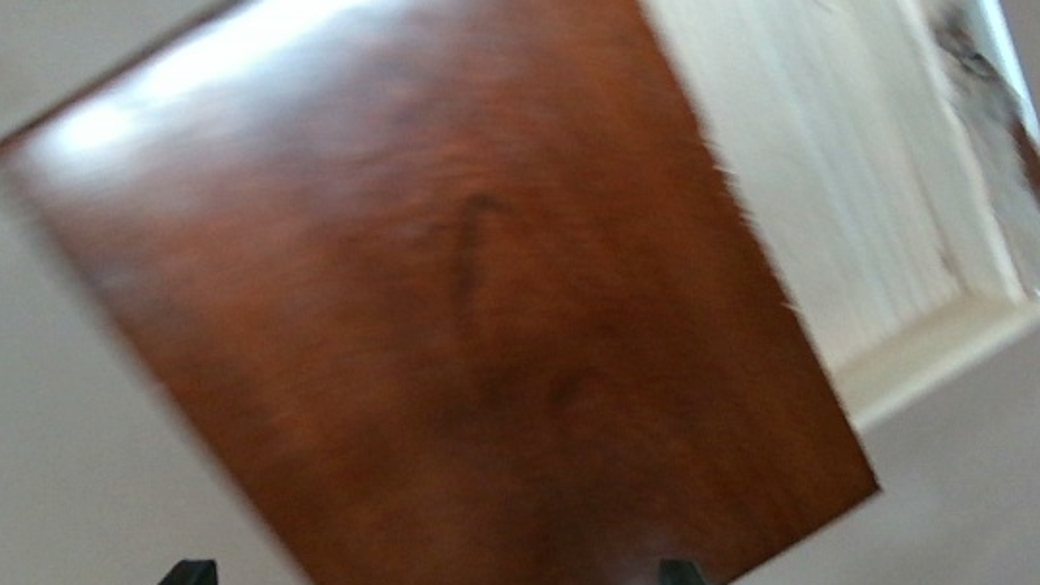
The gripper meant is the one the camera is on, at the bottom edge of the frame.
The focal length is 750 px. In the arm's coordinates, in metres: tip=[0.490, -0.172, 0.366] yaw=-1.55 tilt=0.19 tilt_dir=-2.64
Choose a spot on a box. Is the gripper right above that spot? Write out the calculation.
Box: pixel (444, 325)
Spot straight below the gripper: (427, 344)
Gap right in the image ~ 0.007 m
Gap up in the image ~ 0.008 m
Image right, in the arm's axes = (cos(yaw), sin(yaw)) = (cos(-1.55), sin(-1.55)) = (0.021, -1.000)
Image up, in the arm's axes = (-sin(yaw), cos(yaw)) = (1.000, 0.021)
Move = gap right * image right + gap up * image up = 0.007 * (0.021, -1.000) + 0.008 * (1.000, 0.021) = (0.008, -0.007) m
New position = tip + move = (0.490, -0.172) + (0.008, -0.007) = (0.498, -0.179) m
Length of the move = sqrt(0.008**2 + (-0.007)**2) = 0.011 m
Lined up (within 0.02 m)? 0.011 < 0.02, so yes
